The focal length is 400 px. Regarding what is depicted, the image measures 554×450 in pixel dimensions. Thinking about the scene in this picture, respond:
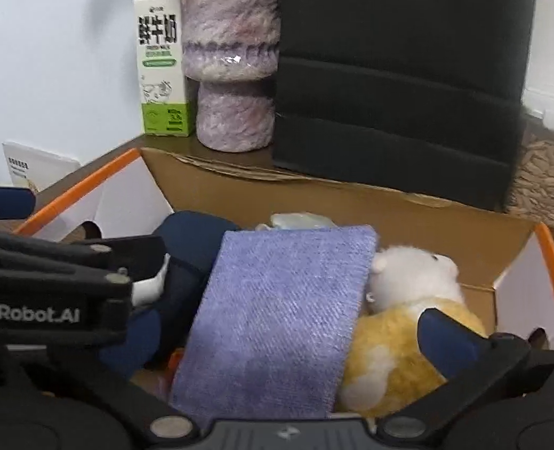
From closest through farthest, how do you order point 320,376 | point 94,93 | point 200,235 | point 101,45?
point 320,376
point 200,235
point 101,45
point 94,93

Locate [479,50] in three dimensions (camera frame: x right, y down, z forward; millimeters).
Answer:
(182, -157, 300)

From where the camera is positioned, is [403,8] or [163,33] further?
[163,33]

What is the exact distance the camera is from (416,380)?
16.7 cm

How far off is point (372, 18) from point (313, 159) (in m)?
0.168

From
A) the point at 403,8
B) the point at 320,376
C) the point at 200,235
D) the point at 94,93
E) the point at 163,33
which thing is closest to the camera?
the point at 320,376

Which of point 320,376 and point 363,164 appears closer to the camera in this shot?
point 320,376

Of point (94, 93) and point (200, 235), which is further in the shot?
point (94, 93)

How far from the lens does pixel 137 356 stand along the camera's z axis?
0.367 feet

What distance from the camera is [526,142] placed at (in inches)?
12.86

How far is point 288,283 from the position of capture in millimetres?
203

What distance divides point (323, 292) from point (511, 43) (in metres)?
0.280

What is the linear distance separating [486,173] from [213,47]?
32.0 centimetres

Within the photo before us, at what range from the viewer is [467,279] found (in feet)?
0.916

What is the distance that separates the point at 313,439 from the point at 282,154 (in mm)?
413

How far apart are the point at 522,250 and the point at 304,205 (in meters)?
0.168

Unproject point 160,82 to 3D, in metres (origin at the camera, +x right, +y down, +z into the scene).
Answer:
(-0.160, -0.194, 0.503)

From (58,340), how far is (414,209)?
0.238m

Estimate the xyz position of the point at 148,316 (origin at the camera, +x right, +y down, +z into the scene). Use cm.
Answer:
(-4.1, 2.9, 12.1)

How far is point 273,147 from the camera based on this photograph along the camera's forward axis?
452 mm

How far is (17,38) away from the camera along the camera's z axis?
0.757m

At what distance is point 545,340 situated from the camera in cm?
17.8

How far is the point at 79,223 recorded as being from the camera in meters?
0.263
